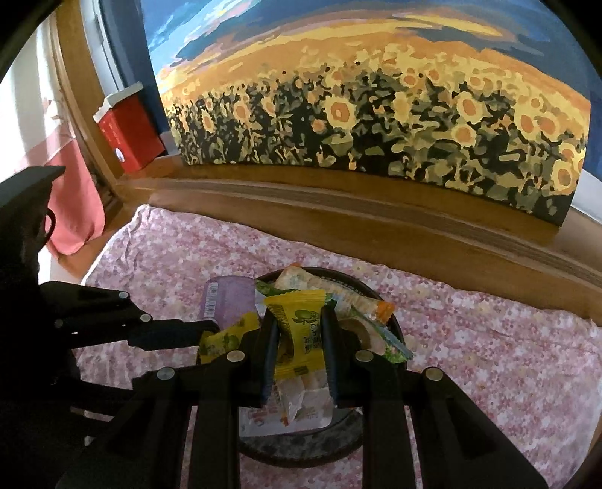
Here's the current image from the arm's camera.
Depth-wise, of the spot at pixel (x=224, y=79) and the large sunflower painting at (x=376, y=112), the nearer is the large sunflower painting at (x=376, y=112).
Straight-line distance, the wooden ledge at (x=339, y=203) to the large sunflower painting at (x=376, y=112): 3.2 inches.
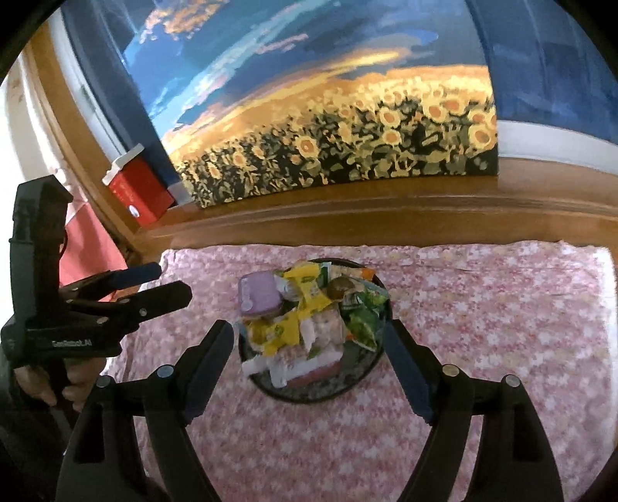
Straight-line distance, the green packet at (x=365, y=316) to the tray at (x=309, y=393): 3.6 inches.
